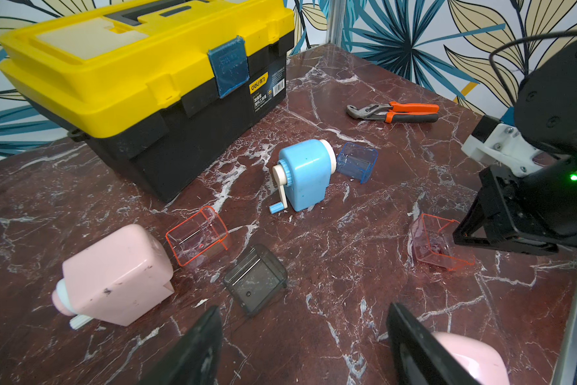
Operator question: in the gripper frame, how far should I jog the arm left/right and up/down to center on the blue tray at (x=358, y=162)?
right by 9.6 centimeters, down by 5.2 centimeters
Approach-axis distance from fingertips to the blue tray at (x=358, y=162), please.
30.4 centimeters
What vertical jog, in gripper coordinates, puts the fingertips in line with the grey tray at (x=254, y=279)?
down by 12.7 centimeters
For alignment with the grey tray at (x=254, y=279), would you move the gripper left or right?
left
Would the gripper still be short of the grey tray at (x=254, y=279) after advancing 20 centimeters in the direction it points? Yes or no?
no
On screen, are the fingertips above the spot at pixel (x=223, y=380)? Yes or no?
yes
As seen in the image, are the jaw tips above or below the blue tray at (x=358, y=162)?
below
